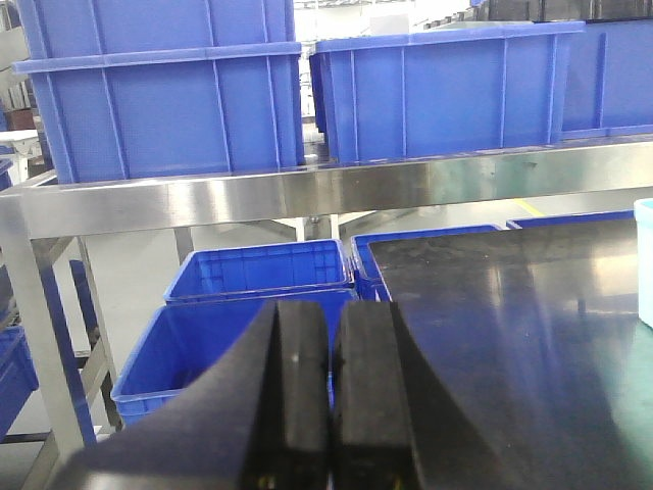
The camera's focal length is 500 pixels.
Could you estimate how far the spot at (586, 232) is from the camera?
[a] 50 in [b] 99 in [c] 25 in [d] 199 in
c

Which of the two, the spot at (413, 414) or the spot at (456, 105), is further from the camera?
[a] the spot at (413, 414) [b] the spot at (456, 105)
b

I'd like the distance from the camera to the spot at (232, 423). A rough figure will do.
3 in

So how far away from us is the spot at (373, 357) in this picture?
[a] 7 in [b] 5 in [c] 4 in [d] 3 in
c

